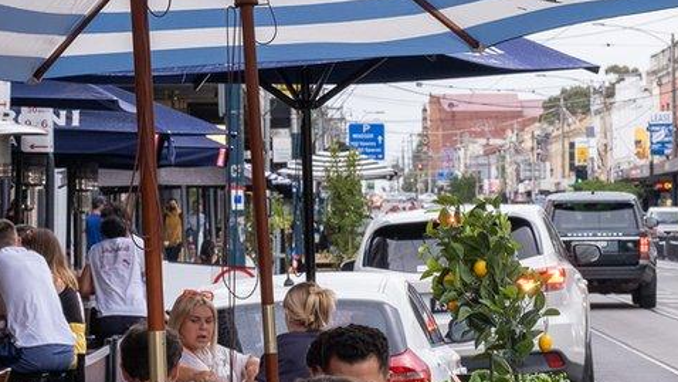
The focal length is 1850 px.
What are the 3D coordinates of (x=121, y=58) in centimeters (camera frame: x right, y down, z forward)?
(-100, -61, 854)

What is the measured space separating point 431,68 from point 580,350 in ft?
17.5

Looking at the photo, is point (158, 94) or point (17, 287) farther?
point (158, 94)

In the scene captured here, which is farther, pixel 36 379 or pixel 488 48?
pixel 36 379

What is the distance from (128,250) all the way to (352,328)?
776cm

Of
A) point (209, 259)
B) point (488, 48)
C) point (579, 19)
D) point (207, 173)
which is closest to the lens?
point (579, 19)

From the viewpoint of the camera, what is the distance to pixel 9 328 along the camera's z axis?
1161cm

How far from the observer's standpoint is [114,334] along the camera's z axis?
1482 cm

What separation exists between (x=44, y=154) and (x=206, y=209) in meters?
24.7

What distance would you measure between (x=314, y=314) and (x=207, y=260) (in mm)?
26406

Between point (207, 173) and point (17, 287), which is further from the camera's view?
point (207, 173)

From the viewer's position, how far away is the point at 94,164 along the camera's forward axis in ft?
78.7

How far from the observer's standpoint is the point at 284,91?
11162 millimetres

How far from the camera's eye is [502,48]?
404 inches

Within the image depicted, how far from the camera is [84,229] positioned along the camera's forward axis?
1308 inches

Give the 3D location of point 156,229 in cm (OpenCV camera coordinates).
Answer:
(-53, 11, 541)

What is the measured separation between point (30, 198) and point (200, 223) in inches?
519

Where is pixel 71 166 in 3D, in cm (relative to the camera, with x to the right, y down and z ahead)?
(-332, -30, 2305)

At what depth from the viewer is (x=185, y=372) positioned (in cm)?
978

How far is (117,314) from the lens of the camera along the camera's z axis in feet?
48.4

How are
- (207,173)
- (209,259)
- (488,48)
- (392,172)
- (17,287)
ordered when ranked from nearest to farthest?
(488,48) < (17,287) < (207,173) < (209,259) < (392,172)

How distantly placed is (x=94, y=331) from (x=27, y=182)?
28.6 feet

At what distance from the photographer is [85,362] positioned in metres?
10.5
